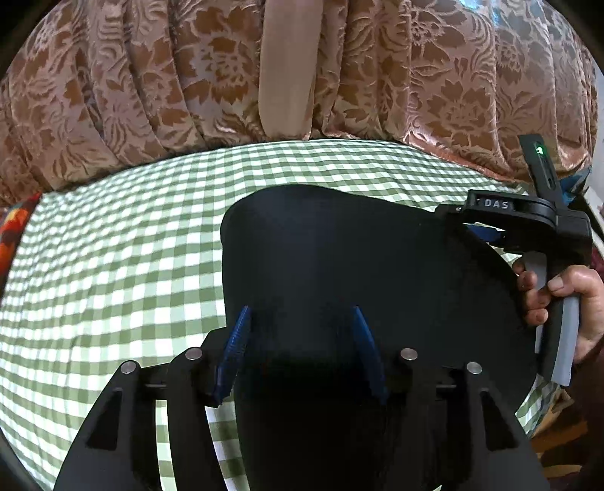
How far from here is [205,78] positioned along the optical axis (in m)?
0.266

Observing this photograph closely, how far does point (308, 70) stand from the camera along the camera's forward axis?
0.298 metres

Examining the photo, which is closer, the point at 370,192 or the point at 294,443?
the point at 294,443

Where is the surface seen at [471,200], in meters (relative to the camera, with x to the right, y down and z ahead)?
(0.146, -0.045, 0.159)

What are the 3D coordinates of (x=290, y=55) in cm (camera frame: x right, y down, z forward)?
(-1.9, -30.6, 26.5)

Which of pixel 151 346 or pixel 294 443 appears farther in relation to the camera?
pixel 151 346

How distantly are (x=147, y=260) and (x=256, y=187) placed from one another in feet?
0.545

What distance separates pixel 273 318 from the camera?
134mm

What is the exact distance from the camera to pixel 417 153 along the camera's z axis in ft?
1.420

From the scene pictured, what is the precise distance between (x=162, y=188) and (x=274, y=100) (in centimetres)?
23.5

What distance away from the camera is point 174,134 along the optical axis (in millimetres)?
329

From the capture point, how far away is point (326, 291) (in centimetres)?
15.0

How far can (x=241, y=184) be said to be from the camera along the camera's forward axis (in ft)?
0.986

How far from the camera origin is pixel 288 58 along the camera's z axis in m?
0.269

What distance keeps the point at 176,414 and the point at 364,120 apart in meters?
0.534

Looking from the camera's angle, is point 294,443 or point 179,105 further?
point 179,105

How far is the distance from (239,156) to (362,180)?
20.2cm
